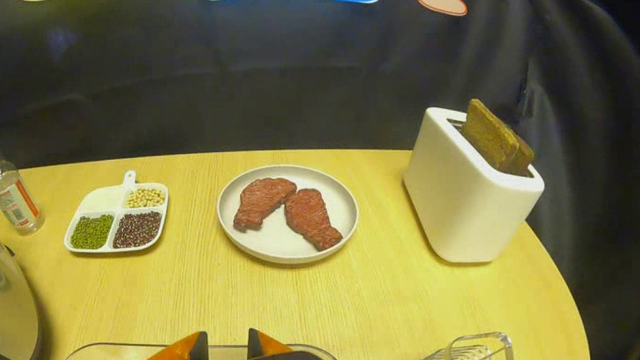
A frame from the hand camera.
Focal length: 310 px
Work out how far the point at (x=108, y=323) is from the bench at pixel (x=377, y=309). roughly 320 millimetres
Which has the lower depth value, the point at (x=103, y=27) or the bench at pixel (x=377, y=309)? the bench at pixel (x=377, y=309)
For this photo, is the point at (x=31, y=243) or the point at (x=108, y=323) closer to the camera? the point at (x=108, y=323)
